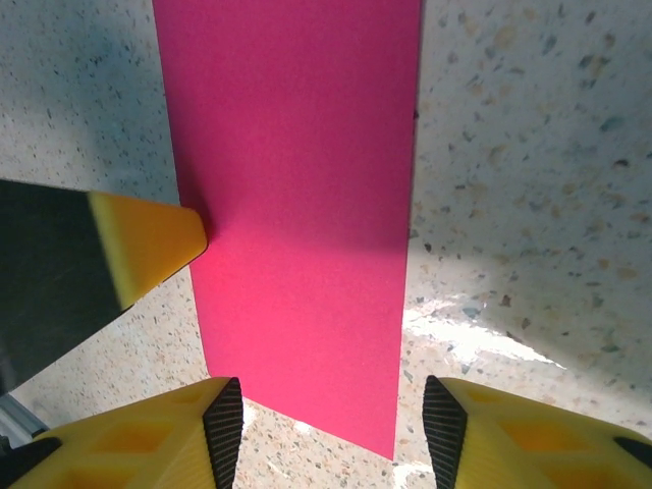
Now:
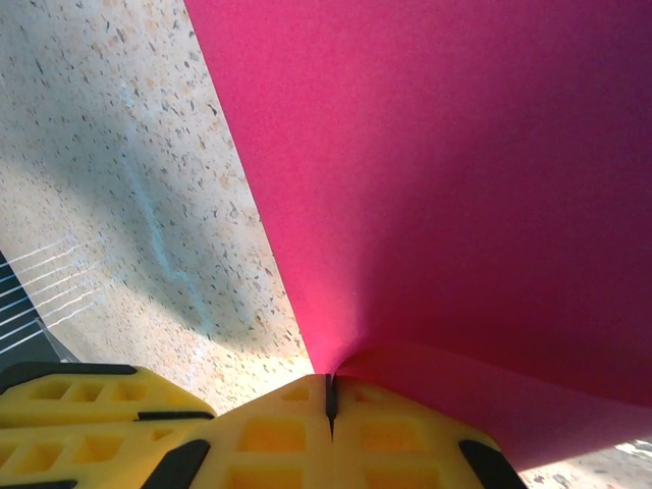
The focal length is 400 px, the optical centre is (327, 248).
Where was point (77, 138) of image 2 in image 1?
[69, 165]
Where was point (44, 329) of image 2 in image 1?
out of view
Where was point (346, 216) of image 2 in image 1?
[246, 197]
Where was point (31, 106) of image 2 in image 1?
[32, 143]
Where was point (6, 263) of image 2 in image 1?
out of view
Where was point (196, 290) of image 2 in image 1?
hidden
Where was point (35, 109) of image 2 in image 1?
[36, 145]
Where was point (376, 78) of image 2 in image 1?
[257, 118]
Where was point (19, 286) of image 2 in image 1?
out of view
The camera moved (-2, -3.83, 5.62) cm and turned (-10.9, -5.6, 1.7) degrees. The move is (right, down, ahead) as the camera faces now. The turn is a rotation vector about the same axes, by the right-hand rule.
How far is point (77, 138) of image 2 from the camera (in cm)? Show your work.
Match in image 1: (69, 165)
Lens distortion: small
Corrected for the turn = (69, 165) rotated by (10.9, 5.6, -1.7) degrees = (105, 96)
Shift in y = 96 − 138 = -42 px
Pixels from centre = 96 − 248 = -152 px
Depth = (focal length × move down − pixels from centre × move ahead) / shift = (400 × (-3.83) − (-152) × 5.62) / (-42) = (-1532 − (-854.24)) / (-42) = -677.76 / (-42) = 16.1 cm
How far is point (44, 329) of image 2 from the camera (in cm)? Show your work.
Match in image 1: out of view, so can't triangulate
Depth by eye ≈ 55.5 cm
